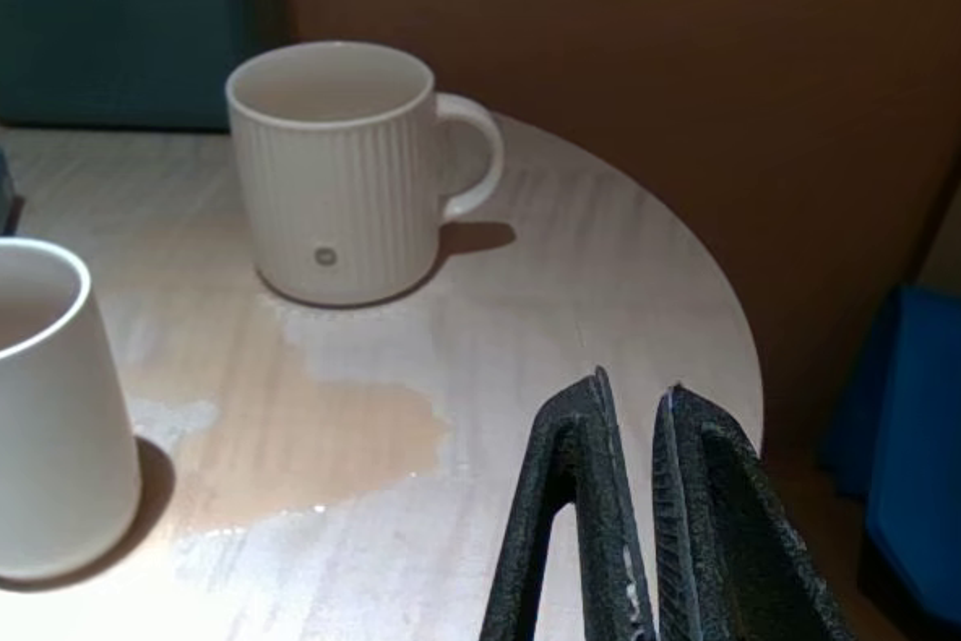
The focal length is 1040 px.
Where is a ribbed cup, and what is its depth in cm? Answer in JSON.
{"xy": [353, 169], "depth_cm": 46.3}
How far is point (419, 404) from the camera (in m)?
0.459
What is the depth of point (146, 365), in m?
0.475
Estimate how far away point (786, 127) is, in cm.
78.1
